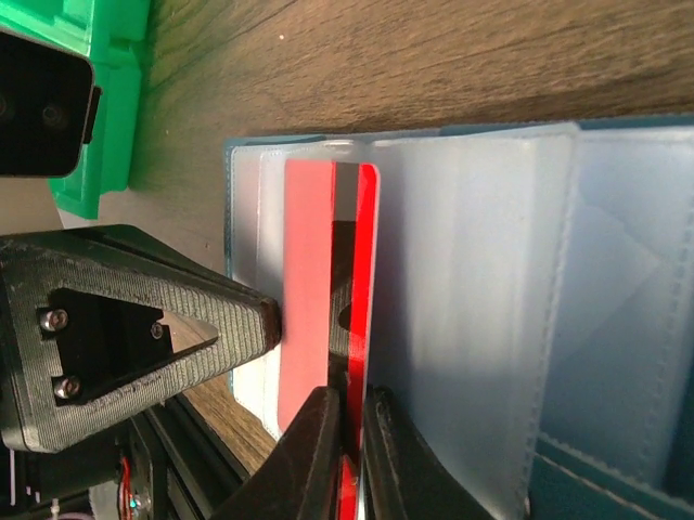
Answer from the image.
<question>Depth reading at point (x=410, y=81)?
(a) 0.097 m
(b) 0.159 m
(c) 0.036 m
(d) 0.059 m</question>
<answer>(a)</answer>
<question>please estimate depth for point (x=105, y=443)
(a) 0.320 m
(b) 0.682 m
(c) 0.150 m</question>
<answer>(a)</answer>
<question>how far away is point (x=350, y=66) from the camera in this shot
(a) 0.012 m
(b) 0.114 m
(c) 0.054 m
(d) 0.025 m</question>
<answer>(b)</answer>
